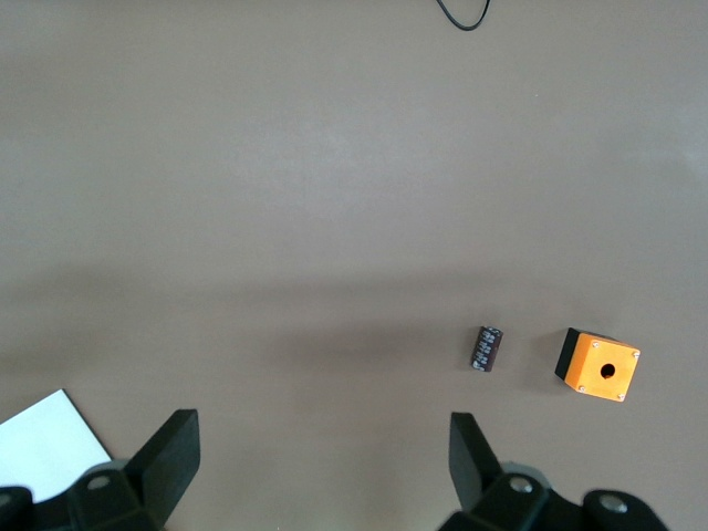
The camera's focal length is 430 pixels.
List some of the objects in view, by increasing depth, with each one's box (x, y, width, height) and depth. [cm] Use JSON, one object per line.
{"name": "white square sheet", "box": [0, 389, 111, 114], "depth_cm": 56.7}
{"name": "orange and black box", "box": [555, 327, 86, 75], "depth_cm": 58.7}

